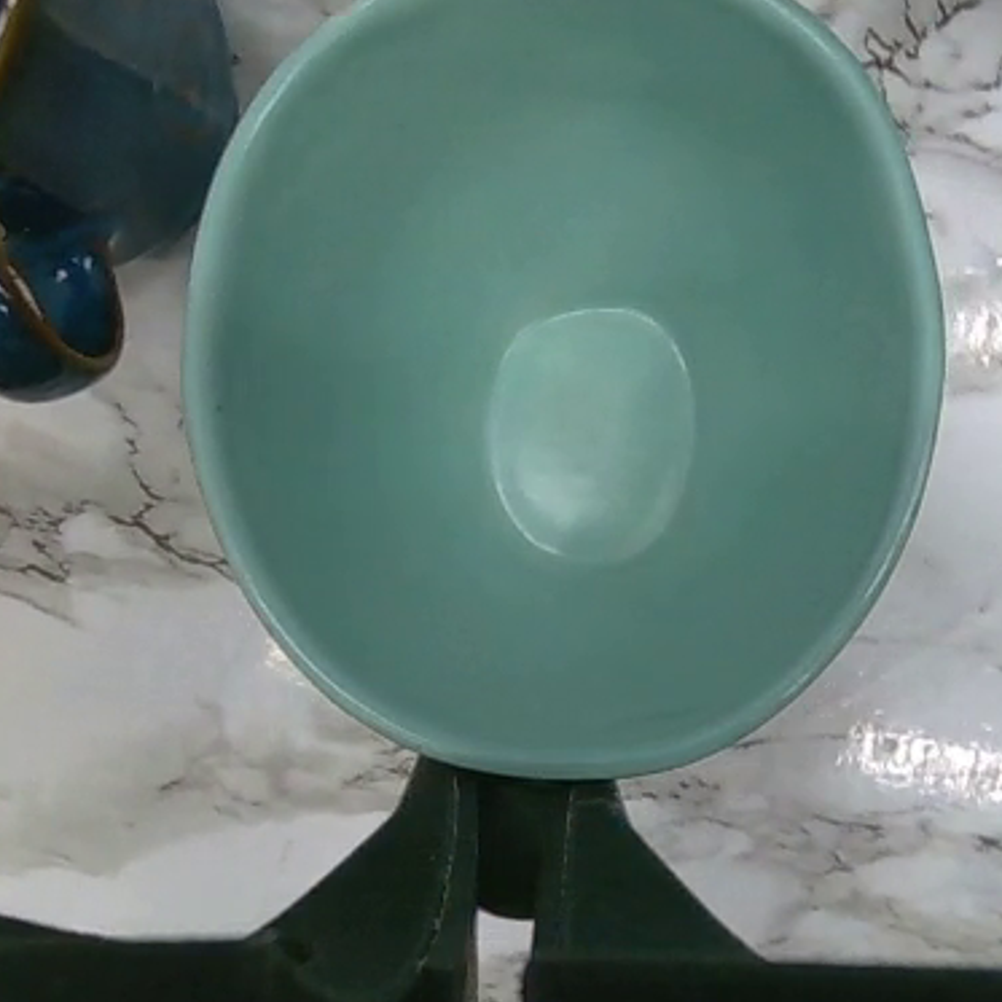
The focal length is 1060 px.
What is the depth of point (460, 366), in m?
0.153
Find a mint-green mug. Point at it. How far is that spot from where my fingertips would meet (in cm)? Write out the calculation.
Where the fingertips would meet: pixel (528, 764), depth ≈ 14.9 cm
Mint-green mug: pixel (562, 334), depth ≈ 15.4 cm
Forward = object depth - fingertip depth = 15.4 - 14.9 = 0.5 cm
Right of the fingertips ≈ 0.5 cm
Down from the fingertips ≈ -6.2 cm
Straight-line distance = sqrt(forward^2 + right^2 + down^2) = sqrt(0.5^2 + 0.5^2 + (-6.2)^2) = 6.2 cm
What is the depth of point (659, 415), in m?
0.154
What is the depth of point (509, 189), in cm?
14.0
